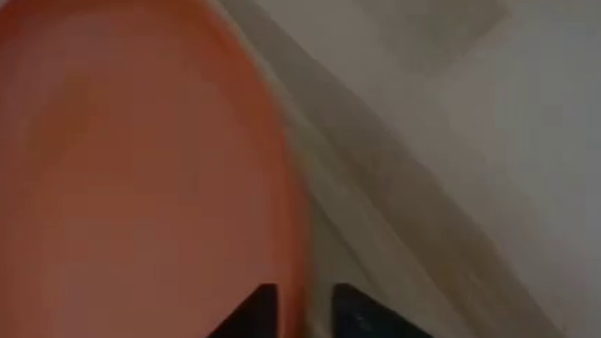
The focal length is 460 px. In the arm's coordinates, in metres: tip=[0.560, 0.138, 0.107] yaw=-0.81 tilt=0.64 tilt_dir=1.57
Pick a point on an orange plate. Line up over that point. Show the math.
Orange plate: at (113, 214)
Spot straight below the gripper: (404, 287)
Gap right in the picture ≈ -0.099 m
Gap up in the picture ≈ 0.031 m
Picture right, in the arm's axes = (cos(yaw), sin(yaw)) = (cos(-0.81), sin(-0.81)) = (0.689, -0.724)
Picture up, in the arm's axes = (-sin(yaw), cos(yaw)) = (0.724, 0.689)
Move = gap right × picture right + gap up × picture up = -0.099 × (0.689, -0.724) + 0.031 × (0.724, 0.689) = (-0.046, 0.093) m
New position = tip + move = (0.560, 0.138) + (-0.046, 0.093) = (0.514, 0.231) m
Length of the move = √((-0.046)² + 0.093²) = 0.104 m
Lined up to begin with (within 0.02 m)? 0.104 ≥ 0.02, so no
